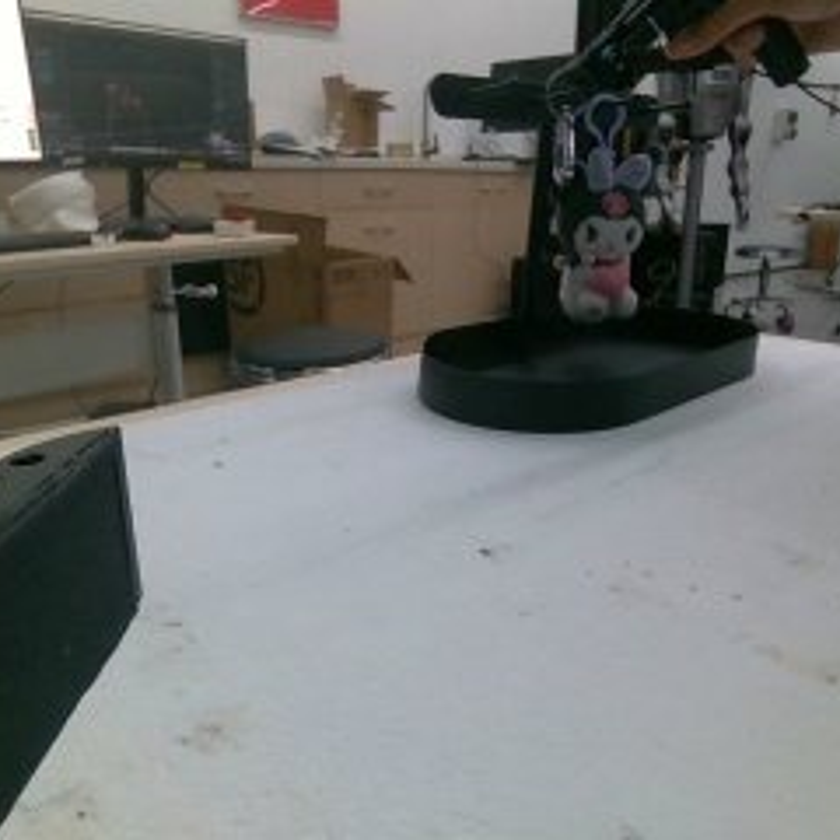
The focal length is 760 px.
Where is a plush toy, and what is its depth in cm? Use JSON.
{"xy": [596, 218], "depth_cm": 52.7}
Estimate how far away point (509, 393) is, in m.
0.420
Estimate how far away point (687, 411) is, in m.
0.464
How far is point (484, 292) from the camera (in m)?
3.501
